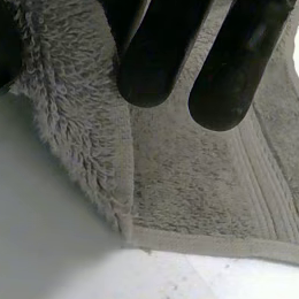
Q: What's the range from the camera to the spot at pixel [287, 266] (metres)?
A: 0.223
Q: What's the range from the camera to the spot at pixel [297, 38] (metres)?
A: 0.426
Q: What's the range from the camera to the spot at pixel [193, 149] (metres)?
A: 0.231
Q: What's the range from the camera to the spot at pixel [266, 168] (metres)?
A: 0.261
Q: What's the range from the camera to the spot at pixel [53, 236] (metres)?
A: 0.156
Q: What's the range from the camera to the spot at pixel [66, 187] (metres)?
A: 0.171
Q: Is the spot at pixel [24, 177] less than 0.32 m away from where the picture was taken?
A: Yes
